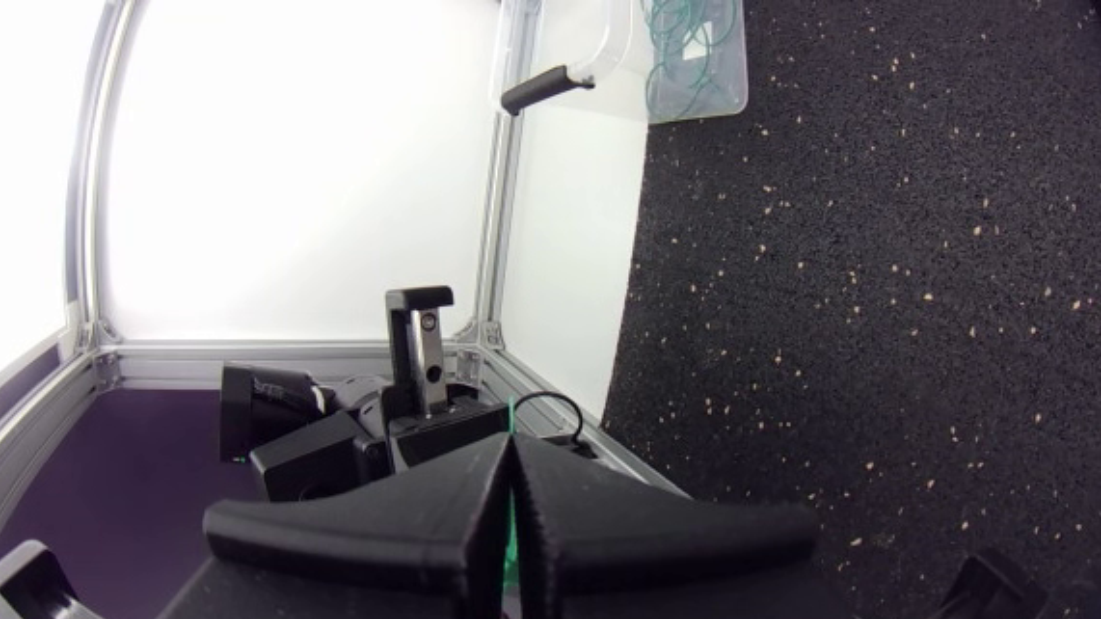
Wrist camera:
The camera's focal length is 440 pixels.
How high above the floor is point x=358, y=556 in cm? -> around 31.6 cm
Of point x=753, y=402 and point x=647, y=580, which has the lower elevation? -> point x=753, y=402
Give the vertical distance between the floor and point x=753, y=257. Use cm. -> around 0.0 cm
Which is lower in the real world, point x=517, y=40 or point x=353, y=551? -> point x=517, y=40
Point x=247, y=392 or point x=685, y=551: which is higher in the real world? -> point x=247, y=392
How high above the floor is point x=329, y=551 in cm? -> around 31.9 cm
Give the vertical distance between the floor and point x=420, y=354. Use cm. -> around 28.2 cm
